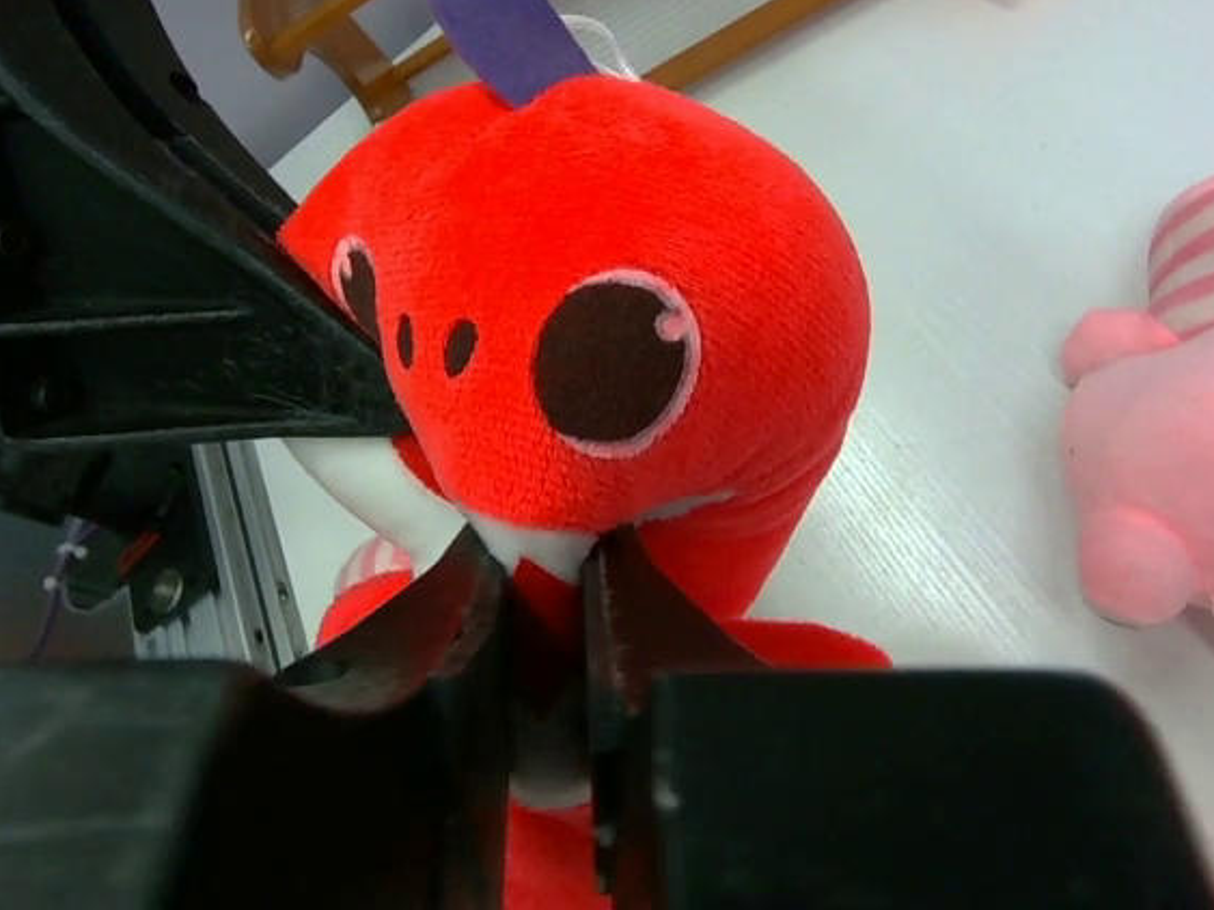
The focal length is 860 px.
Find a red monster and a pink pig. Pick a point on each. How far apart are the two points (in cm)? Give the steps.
Red monster: pixel (609, 296), depth ≈ 11.4 cm
Pink pig: pixel (1169, 412), depth ≈ 28.0 cm
Difference across the image ≈ 19.1 cm
Depth difference = 28.0 − 11.4 = 16.6 cm
Total distance = √(difference across the image² + depth difference²) = √(19.1² + 16.6²) = 25.3 cm
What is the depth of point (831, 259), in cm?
12.3
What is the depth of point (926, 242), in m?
0.433
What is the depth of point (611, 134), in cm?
12.0
